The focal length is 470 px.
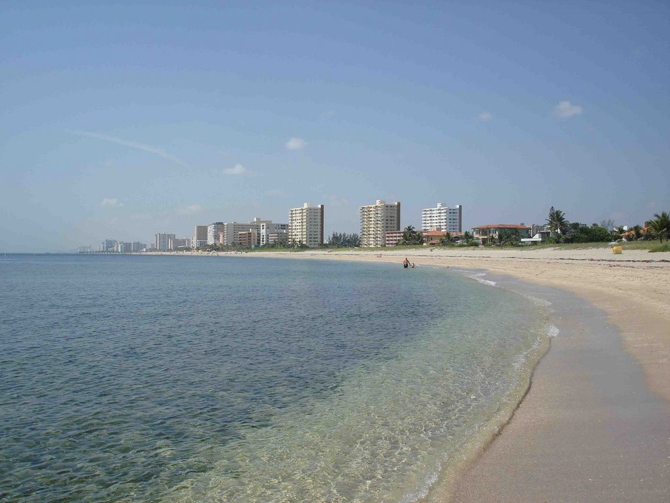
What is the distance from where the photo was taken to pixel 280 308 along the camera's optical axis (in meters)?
22.4

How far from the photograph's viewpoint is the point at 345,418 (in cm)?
736

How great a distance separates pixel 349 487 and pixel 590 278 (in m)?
30.6

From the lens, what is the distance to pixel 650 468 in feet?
15.9

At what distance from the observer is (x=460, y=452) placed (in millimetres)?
5785

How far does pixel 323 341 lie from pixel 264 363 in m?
3.05

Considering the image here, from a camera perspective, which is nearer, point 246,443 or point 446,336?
point 246,443

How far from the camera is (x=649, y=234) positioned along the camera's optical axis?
71375 millimetres

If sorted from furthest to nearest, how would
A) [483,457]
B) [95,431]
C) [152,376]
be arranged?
1. [152,376]
2. [95,431]
3. [483,457]

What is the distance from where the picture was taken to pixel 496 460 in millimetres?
5410

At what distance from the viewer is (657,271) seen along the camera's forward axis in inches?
1149

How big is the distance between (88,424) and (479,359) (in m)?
7.99

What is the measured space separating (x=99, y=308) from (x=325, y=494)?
70.1 feet

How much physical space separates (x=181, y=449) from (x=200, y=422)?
40.6 inches

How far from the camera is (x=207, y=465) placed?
5777 mm

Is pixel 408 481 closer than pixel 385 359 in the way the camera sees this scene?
Yes

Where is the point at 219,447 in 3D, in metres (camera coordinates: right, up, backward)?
(-1.53, -2.60, -6.30)

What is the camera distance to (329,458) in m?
5.89

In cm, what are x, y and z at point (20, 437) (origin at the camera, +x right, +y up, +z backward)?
(-439, -260, -663)

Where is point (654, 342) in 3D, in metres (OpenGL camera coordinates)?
(7.47, -2.12, -11.09)

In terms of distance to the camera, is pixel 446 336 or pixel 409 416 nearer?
pixel 409 416

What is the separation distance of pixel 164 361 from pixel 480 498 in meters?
8.82

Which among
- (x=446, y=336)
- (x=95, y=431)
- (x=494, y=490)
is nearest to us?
(x=494, y=490)
